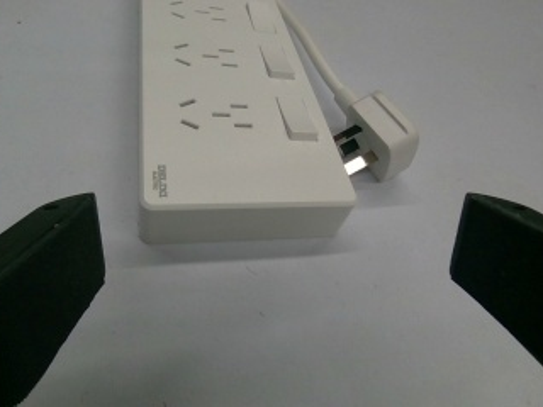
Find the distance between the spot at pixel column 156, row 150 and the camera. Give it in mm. Around 143 mm
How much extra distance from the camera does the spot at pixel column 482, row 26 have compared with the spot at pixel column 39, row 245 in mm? Around 292 mm
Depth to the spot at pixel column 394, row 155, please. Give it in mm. Around 173 mm
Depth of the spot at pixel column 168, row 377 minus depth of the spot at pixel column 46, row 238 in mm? Around 50 mm
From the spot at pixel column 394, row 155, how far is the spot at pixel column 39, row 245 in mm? Around 149 mm
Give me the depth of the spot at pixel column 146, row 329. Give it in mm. Around 126 mm
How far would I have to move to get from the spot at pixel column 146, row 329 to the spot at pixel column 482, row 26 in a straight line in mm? Around 398 mm
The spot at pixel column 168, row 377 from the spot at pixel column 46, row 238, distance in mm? Around 72 mm
